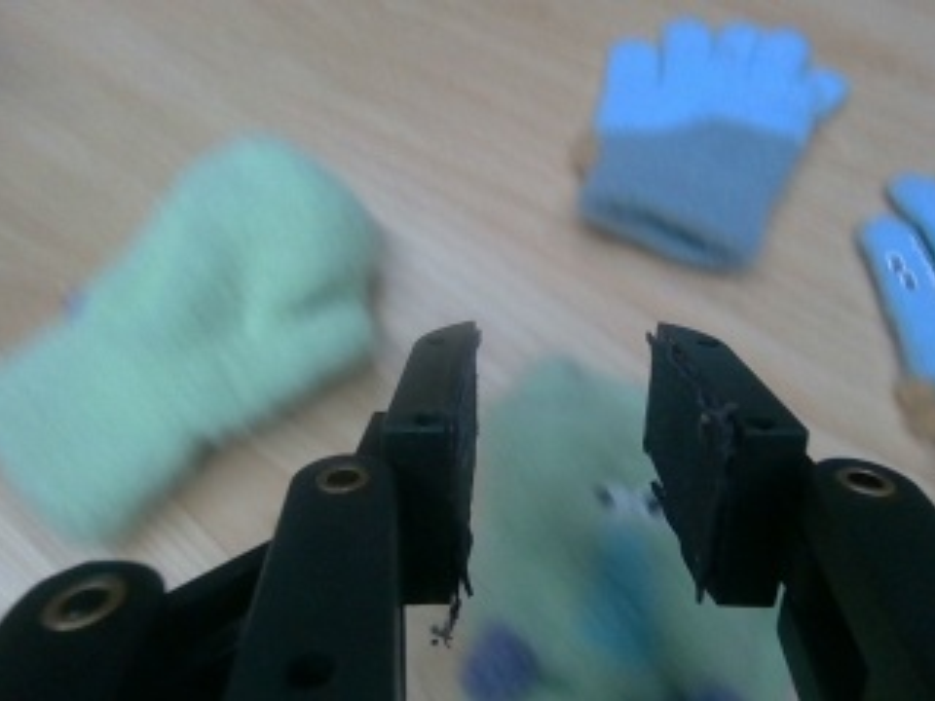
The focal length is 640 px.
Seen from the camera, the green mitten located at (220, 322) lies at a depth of 16.4 centimeters.
